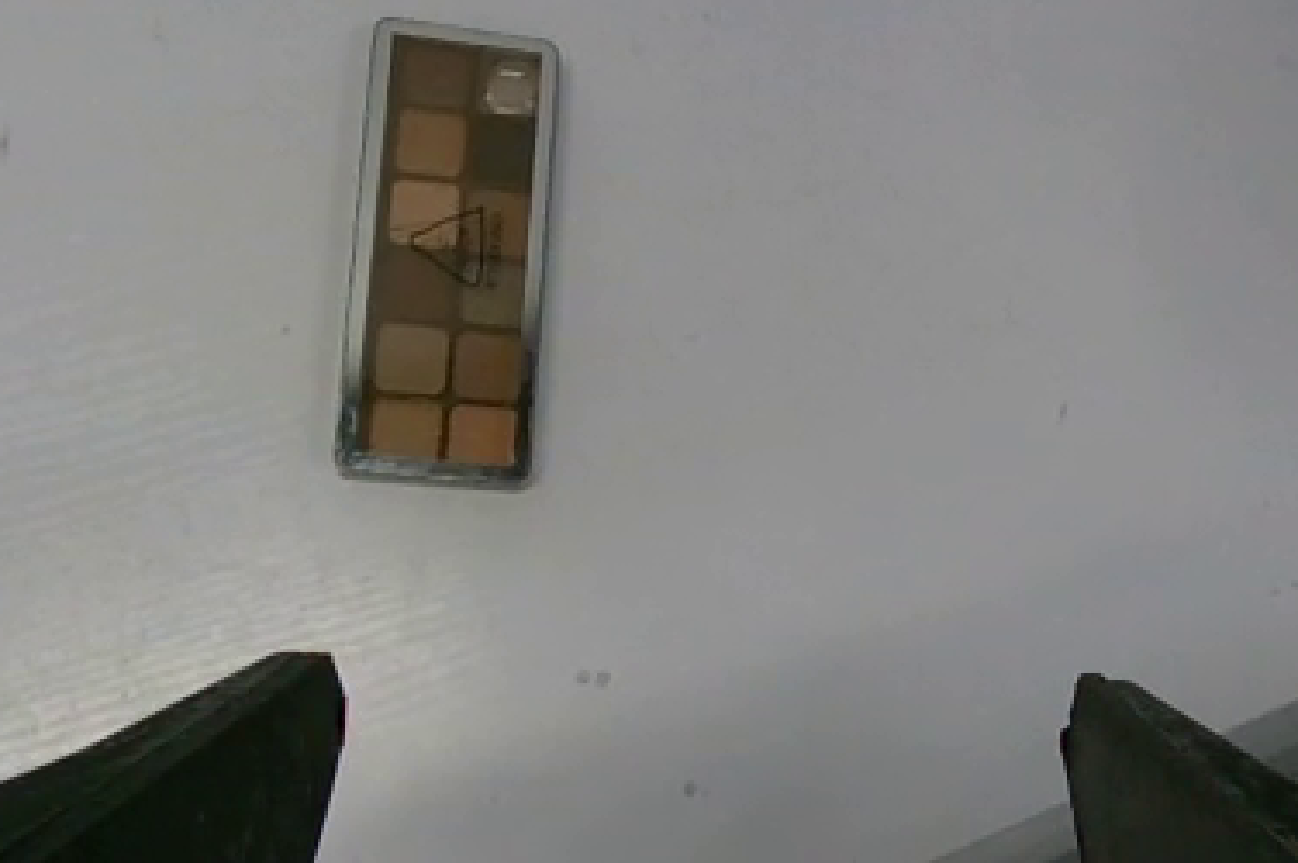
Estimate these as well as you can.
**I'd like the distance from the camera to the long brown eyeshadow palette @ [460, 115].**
38.0cm

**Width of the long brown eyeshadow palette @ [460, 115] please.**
5.0cm

